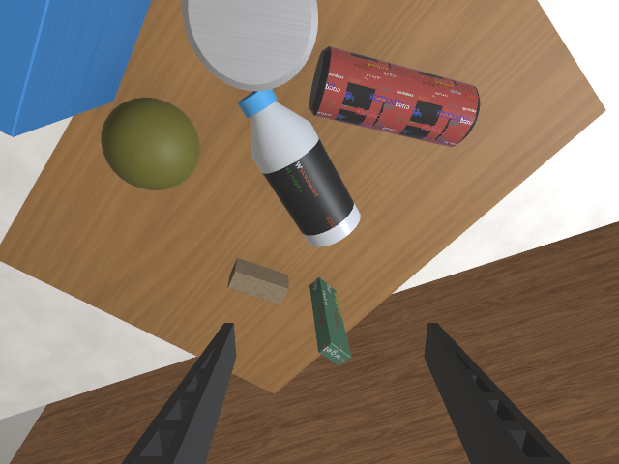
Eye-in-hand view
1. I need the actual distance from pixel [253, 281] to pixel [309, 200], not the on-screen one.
0.124 m
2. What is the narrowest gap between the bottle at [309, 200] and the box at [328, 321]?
0.069 m
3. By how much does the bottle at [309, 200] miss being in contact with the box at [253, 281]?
0.065 m
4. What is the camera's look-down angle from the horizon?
61 degrees
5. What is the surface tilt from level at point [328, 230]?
4 degrees
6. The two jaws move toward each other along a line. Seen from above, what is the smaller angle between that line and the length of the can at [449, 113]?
13 degrees
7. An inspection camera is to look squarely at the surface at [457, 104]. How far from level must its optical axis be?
68 degrees
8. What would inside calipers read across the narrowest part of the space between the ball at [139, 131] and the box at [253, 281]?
0.109 m
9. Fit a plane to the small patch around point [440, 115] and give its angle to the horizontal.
2 degrees
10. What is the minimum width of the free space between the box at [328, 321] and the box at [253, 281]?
0.029 m
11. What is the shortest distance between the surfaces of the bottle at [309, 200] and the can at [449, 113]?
0.006 m
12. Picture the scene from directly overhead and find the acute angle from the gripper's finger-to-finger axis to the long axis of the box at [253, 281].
26 degrees
